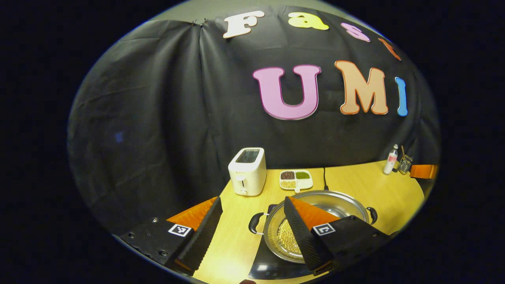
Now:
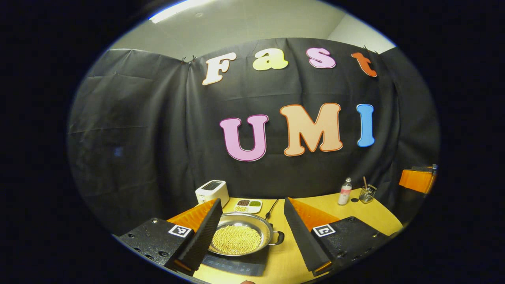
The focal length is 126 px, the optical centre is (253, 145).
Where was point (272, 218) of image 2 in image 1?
[331, 190]
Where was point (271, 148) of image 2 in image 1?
[323, 103]
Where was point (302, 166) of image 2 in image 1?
[353, 128]
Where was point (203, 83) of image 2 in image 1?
[224, 36]
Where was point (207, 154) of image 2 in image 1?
[236, 114]
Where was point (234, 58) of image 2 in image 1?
[263, 15]
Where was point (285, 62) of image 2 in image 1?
[325, 26]
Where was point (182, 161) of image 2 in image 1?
[200, 129]
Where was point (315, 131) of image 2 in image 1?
[367, 91]
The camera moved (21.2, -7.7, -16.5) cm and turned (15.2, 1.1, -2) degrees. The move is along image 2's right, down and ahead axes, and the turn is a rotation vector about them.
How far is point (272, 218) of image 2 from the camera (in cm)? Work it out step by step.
Same point in image 1: (331, 190)
Lens distortion: too large to triangulate
Depth by eye ≈ 51.8 cm
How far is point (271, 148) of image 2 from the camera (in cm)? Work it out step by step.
Same point in image 1: (323, 103)
Lens distortion: too large to triangulate
Depth by eye ≈ 68.5 cm
